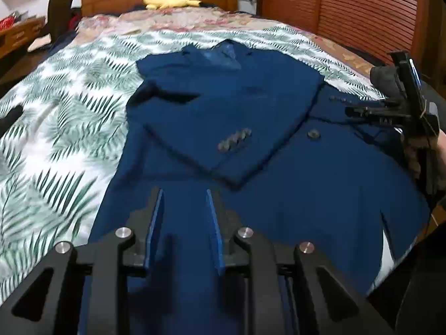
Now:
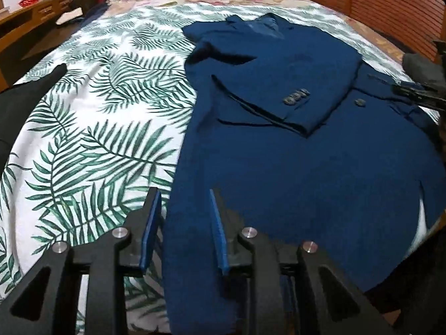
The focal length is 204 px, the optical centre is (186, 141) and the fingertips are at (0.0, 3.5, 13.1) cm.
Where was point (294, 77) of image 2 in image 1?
[235, 117]
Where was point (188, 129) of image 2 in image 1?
[108, 187]
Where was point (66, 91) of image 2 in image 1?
[18, 136]
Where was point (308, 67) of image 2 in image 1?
[255, 103]
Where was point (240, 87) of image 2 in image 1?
[172, 135]
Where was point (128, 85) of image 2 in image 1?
[72, 131]
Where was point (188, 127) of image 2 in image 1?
[109, 185]
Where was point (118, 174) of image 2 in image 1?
[51, 227]
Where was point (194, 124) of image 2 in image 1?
[115, 182]
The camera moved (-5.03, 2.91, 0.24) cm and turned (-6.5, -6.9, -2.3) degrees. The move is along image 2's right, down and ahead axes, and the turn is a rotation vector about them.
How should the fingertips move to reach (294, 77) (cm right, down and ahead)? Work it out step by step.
Match in image 1: (235, 117)
Lens distortion: too large to triangulate
Estimated depth ≈ 24.0 cm
Right of the camera ≈ 14.7 cm
Down from the camera ≈ -8.6 cm
From the fingertips = (right, down, depth) − fingertips = (14.7, -8.6, 24.0) − (0.0, 3.5, 13.1) = (14.7, -12.1, 10.9) cm
Between the fingers? no
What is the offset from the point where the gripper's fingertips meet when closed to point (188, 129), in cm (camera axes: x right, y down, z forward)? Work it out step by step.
Match in image 1: (108, 187)
Lens distortion: too large to triangulate
Estimated depth ≈ 18.1 cm
Right of the camera = (x − centre x) × depth / focal length = (188 − 186) × 18.1 / 204 = 0.2 cm
Down from the camera = (y − centre y) × depth / focal length = (129 − 141) × 18.1 / 204 = -1.1 cm
From the fingertips = (right, down, depth) − fingertips = (0.2, -1.1, 18.1) − (0.0, 3.5, 13.1) = (0.2, -4.6, 5.0) cm
Between the fingers? no
